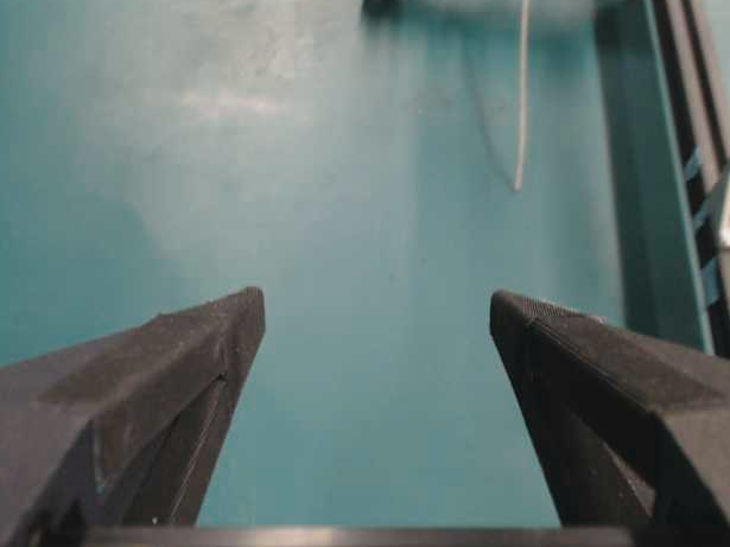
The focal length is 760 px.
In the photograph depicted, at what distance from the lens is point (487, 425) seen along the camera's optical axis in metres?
0.29

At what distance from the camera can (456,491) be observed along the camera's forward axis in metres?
0.28

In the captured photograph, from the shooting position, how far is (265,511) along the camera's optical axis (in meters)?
0.27

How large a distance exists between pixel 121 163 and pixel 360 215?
0.389 feet

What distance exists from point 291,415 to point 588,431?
6.86 inches

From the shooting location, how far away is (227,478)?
27.8 cm

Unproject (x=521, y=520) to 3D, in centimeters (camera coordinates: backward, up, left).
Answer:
(-27.4, -8.9, -5.7)

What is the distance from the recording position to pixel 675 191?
36.6 cm

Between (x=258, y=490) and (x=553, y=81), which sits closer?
(x=258, y=490)

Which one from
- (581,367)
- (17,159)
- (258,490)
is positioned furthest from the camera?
(17,159)

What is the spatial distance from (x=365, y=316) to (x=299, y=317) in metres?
0.03

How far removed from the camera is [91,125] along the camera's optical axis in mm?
376

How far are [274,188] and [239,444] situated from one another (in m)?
0.13

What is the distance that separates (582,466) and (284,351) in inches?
7.55

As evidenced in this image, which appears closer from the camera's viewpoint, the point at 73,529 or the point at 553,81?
the point at 73,529

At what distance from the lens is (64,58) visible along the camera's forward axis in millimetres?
404

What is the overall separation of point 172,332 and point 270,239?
8.59 inches

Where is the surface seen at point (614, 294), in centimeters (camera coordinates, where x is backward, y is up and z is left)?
(-33.0, -0.9, -10.9)

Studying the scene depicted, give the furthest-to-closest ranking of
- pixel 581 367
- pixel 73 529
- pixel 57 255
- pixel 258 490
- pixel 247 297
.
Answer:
pixel 57 255 > pixel 258 490 > pixel 247 297 > pixel 581 367 > pixel 73 529

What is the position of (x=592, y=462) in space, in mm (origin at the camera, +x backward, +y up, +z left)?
(-131, -33, -39)

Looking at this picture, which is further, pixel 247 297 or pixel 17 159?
pixel 17 159

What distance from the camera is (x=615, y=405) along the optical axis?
106mm

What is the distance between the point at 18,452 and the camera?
8.8 centimetres
